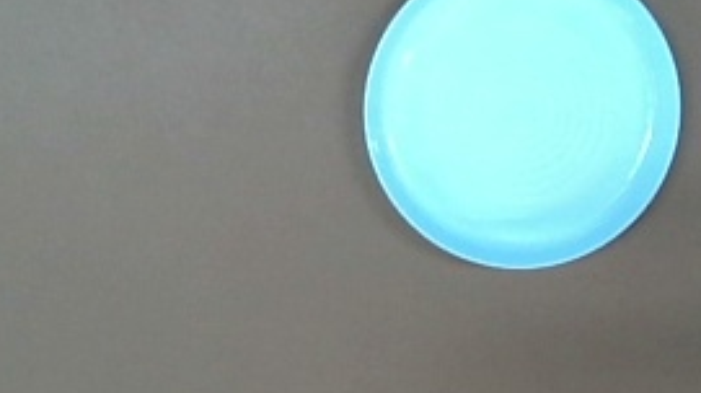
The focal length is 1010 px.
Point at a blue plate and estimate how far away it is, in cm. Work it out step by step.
Location: (523, 96)
Edge pixels: (366, 109), (679, 109)
Apparent size = 679 − 366 = 313 px
Real size ≈ 18.5 cm
Depth = focal length × real size / apparent size = 1010 × 18.5 / 313 = 59.7 cm
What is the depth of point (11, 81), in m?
0.602
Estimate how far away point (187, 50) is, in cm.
59.9
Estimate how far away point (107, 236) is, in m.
0.617
